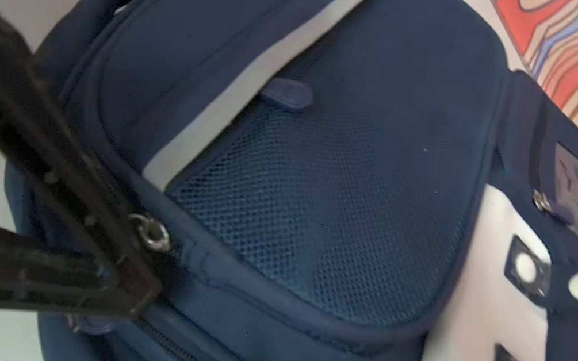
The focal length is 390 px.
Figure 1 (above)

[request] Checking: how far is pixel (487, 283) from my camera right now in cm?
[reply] 17.8
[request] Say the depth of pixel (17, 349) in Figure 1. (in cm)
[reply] 21.5
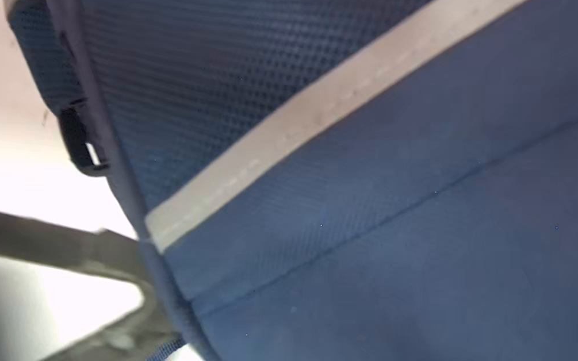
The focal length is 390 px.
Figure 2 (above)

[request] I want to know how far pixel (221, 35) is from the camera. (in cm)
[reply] 7.7
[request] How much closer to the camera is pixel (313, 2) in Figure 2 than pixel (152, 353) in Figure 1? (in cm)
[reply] 8.2
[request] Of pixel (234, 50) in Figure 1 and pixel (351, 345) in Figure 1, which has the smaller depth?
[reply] pixel (351, 345) in Figure 1
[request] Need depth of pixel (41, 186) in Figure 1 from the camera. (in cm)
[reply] 10.8
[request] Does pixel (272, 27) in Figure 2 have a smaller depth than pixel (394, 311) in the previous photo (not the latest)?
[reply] Yes
